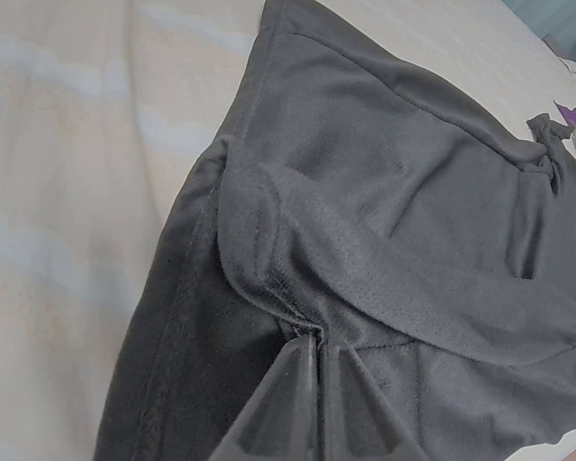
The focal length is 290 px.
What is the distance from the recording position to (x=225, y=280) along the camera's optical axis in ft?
0.334

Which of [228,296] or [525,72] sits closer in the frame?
[228,296]

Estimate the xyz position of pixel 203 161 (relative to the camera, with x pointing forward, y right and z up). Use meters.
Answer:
(0.110, -0.034, 0.027)

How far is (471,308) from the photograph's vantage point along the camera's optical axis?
13.4cm

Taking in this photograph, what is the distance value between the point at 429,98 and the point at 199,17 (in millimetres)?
169

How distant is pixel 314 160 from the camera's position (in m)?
0.126

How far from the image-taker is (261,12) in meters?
0.162

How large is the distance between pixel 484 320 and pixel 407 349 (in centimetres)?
5.5

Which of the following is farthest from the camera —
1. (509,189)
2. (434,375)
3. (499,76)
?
(499,76)

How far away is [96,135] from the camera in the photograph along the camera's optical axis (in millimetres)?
103

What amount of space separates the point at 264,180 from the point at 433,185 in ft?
0.348

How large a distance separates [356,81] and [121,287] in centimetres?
15.7

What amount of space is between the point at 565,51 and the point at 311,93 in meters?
2.053

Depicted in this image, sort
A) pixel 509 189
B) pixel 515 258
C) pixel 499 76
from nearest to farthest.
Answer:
pixel 515 258
pixel 509 189
pixel 499 76

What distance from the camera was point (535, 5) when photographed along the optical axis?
0.932 m

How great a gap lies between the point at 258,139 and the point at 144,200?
0.053 meters

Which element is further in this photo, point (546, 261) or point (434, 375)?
point (546, 261)

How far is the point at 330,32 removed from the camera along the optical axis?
0.156 meters

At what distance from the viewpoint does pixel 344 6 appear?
0.203m

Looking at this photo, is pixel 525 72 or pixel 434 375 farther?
pixel 525 72

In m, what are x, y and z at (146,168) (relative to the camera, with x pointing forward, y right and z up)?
(0.106, -0.056, 0.023)

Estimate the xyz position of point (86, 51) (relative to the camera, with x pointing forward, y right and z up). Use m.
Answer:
(0.110, -0.102, 0.084)

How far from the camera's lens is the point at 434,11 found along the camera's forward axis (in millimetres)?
296
